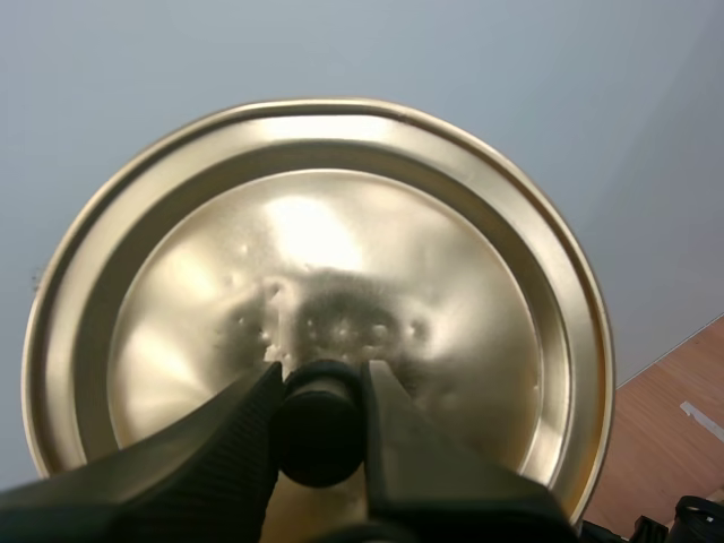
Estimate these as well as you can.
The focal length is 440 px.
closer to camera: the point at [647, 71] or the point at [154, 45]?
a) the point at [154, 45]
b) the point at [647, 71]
a
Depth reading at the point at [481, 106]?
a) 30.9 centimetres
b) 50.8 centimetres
a
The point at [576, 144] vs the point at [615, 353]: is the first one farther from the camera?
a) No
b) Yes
a
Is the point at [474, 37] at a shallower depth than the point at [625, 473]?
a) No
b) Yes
b
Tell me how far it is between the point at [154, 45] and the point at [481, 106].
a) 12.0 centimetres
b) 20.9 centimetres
b
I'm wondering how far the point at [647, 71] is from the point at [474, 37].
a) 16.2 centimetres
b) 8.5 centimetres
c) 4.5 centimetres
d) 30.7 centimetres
a
